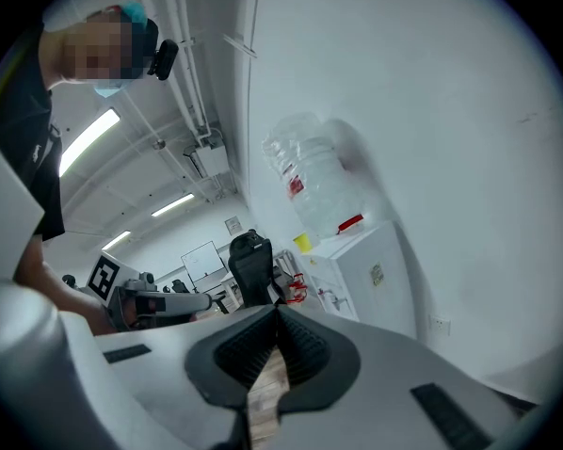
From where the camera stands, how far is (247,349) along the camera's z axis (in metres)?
0.063

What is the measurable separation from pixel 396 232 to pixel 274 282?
1.077 m

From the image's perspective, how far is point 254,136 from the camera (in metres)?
1.359

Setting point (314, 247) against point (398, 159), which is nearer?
point (398, 159)

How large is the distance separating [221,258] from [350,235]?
4.375 m

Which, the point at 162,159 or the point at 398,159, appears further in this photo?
the point at 162,159

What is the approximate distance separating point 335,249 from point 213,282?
14.640 feet

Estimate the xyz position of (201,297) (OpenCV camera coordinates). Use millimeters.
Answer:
(-115, 102, 172)

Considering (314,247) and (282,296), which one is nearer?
(314,247)

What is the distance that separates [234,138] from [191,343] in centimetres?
274.5

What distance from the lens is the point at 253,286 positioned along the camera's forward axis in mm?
1055

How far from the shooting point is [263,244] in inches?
47.78

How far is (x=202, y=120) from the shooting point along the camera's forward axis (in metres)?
1.538

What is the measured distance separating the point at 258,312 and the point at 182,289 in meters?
4.854

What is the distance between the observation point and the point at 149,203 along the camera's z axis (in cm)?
302.6

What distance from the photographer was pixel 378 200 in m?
0.471

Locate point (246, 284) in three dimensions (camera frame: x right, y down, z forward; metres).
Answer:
(-0.263, 0.444, 0.988)

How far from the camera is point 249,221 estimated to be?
15.428ft

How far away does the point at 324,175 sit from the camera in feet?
1.472

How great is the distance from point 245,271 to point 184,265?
416.4 centimetres

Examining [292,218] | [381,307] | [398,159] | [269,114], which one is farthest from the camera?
[292,218]

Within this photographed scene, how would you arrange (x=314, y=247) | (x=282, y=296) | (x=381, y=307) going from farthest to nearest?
(x=282, y=296) > (x=314, y=247) > (x=381, y=307)

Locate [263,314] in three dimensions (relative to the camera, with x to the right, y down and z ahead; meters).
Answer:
(-0.013, 0.065, 0.091)
